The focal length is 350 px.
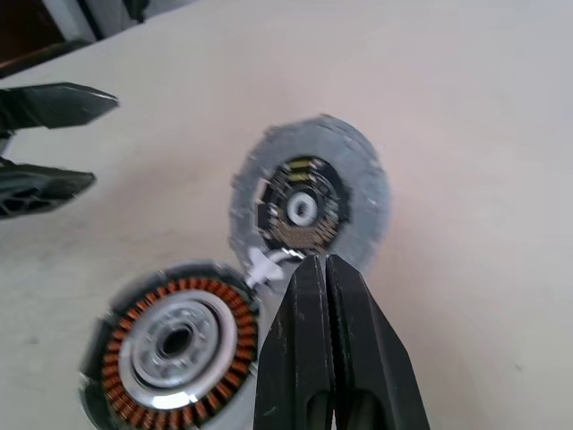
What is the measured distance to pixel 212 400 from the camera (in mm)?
140

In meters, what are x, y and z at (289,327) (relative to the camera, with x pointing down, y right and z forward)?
(0.023, 0.002, 0.070)

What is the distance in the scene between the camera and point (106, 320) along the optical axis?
17.1 cm

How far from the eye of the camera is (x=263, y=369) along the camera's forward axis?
0.064 metres

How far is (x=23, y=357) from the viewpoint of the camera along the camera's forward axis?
191 mm

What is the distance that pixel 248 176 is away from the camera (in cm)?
18.1

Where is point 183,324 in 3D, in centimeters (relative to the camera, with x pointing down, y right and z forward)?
(5.1, -4.5, 16.1)

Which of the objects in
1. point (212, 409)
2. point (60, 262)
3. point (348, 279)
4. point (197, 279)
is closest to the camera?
point (348, 279)

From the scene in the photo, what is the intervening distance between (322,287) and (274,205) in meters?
0.095

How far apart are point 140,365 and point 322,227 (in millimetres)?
100

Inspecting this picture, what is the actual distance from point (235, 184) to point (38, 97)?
145 millimetres

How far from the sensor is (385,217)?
13.8 cm

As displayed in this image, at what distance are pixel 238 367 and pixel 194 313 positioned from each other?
0.110 ft

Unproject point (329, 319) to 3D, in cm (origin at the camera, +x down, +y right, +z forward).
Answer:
(2.3, 1.0, 7.6)

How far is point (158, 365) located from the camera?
0.489ft

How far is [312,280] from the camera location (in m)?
0.083

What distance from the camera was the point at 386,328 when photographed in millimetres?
69

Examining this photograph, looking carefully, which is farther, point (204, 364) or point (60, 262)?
point (60, 262)

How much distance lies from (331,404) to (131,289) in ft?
0.487

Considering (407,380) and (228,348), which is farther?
(228,348)

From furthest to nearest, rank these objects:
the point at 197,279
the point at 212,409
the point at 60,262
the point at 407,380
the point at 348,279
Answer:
the point at 60,262 > the point at 197,279 > the point at 212,409 > the point at 348,279 > the point at 407,380

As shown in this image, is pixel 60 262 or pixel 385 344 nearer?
pixel 385 344
